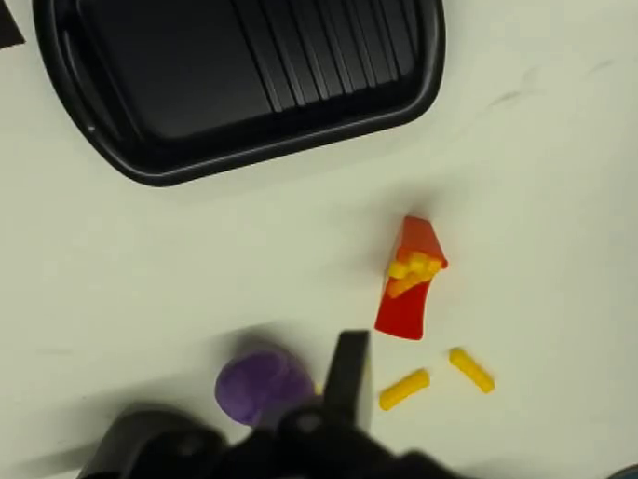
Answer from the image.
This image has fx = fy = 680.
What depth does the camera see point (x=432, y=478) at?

It's roughly 9.1 cm from the lens.

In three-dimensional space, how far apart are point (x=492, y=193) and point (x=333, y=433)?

roughly 43.2 cm

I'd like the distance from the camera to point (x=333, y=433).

Maybe 11.2 cm.

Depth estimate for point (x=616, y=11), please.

Estimated at 44.7 cm.

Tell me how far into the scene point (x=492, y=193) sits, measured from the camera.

Depth: 51.8 cm.

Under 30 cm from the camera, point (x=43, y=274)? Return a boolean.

false

